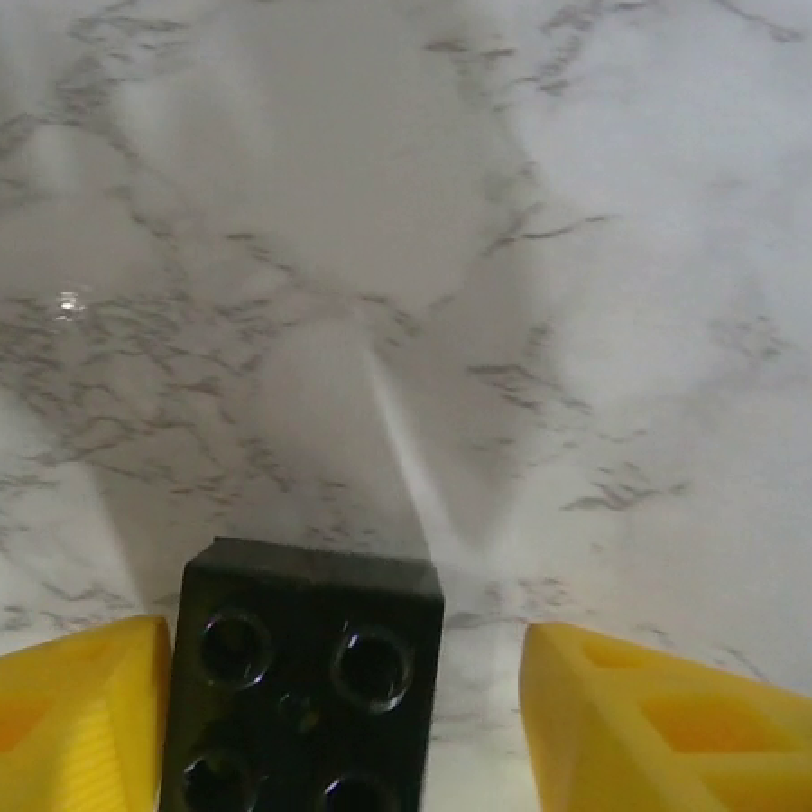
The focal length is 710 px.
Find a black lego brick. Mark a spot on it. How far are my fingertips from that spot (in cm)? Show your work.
Where the fingertips would meet: at (348, 658), depth ≈ 9.3 cm
Black lego brick: at (305, 648), depth ≈ 8.1 cm
Ahead = object depth - fingertip depth = 8.1 - 9.3 = -1.2 cm
Right of the fingertips ≈ -0.5 cm
Down from the fingertips ≈ -0.6 cm
Total distance = sqrt(ahead^2 + right^2 + down^2) = sqrt((-1.2)^2 + (-0.5)^2 + (-0.6)^2) = 1.4 cm
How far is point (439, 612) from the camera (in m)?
0.08
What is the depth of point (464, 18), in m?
0.10
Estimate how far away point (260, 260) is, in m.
0.10
